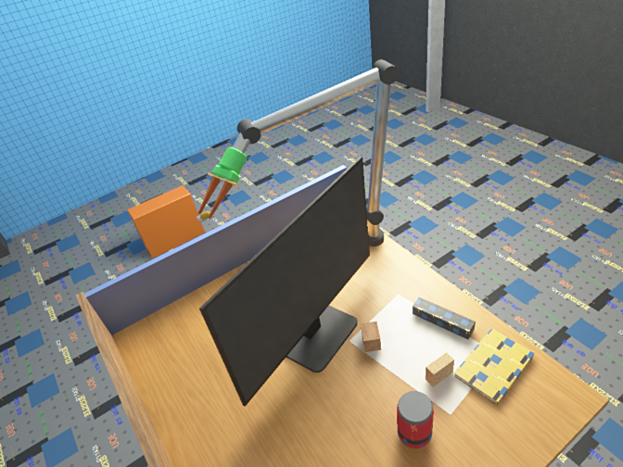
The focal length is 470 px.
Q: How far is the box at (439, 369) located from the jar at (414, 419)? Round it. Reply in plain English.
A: ~0.2 meters
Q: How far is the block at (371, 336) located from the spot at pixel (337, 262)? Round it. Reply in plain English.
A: ~0.2 meters
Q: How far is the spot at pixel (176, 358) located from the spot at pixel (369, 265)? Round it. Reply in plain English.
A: ~0.7 meters
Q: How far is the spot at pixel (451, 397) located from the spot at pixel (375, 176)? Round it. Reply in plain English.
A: ~0.7 meters
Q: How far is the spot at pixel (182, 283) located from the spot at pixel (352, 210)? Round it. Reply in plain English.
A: ~0.6 meters
